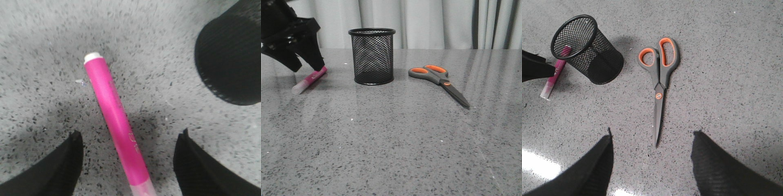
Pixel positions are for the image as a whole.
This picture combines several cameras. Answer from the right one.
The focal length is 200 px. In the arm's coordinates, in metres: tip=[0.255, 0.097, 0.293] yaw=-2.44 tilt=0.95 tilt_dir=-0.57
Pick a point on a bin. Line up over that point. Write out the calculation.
Bin: at (589, 48)
Where the gripper would land: (708, 181)
Offset right in the picture ≈ -0.132 m
Offset up in the picture ≈ 0.189 m
Picture right, in the arm's axes = (cos(yaw), sin(yaw)) = (cos(-2.44), sin(-2.44)) = (-0.764, -0.645)
Picture up, in the arm's axes = (-sin(yaw), cos(yaw)) = (0.645, -0.764)
Move = offset right * picture right + offset up * picture up = -0.132 * (-0.764, -0.645) + 0.189 * (0.645, -0.764) = (0.223, -0.059) m
New position = tip + move = (0.255, 0.097) + (0.223, -0.059) = (0.478, 0.038) m
Length of the move = sqrt(0.223^2 + (-0.059)^2) = 0.231 m
Lined up already (within 0.02 m)? 0.231 >= 0.02, so no
